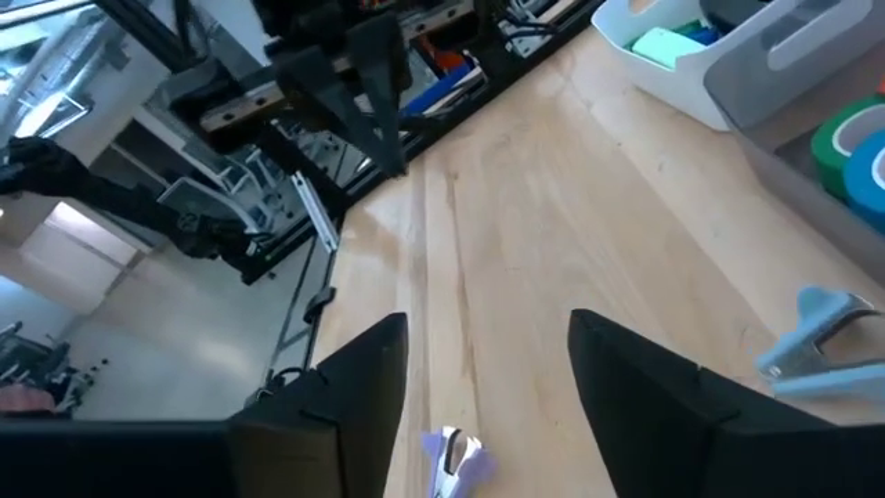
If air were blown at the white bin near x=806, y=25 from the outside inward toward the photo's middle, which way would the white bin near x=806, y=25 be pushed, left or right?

left

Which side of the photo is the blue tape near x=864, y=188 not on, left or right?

left

